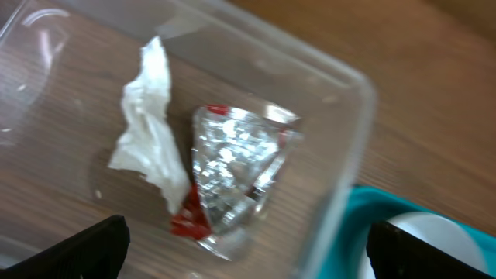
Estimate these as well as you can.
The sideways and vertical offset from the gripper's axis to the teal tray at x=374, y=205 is 12.9 cm right and 10.1 cm down.
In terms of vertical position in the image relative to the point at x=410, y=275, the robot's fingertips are further up.
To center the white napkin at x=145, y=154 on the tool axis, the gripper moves 8.6 cm left and 3.1 cm down.
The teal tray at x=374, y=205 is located 21.0 cm from the end effector's fingertips.
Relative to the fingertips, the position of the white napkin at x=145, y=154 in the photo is higher.
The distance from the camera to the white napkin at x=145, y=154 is 21.0 cm.
